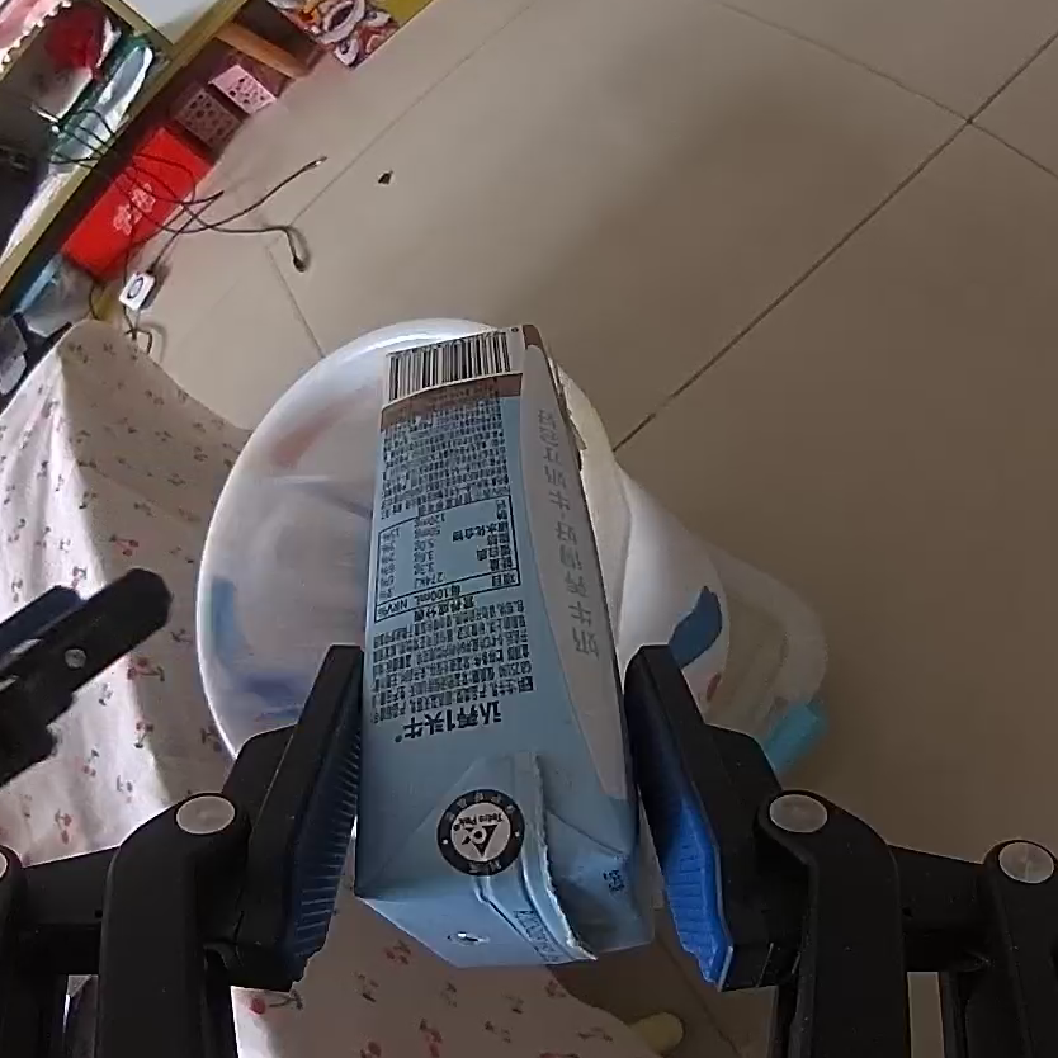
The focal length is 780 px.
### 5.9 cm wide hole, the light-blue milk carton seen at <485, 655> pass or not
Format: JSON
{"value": true}

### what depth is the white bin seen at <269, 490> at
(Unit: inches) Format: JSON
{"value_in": 13}

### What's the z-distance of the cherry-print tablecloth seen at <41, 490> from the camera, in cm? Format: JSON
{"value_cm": 41}

